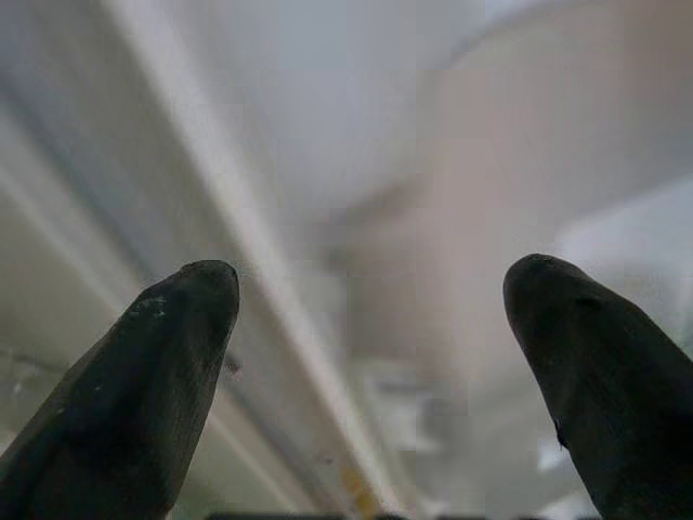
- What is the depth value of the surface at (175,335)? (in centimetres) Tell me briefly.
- It's roughly 7.0 cm from the lens.
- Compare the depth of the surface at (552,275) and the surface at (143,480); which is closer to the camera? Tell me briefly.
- The surface at (143,480) is closer to the camera.
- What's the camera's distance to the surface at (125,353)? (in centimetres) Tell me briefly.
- The depth is 6.5 cm.
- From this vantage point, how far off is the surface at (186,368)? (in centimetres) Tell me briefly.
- It's 7.1 cm away.
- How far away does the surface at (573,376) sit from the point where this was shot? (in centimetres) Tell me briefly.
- Roughly 7.5 cm from the viewpoint.
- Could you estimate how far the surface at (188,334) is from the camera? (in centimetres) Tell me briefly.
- About 7.3 cm.
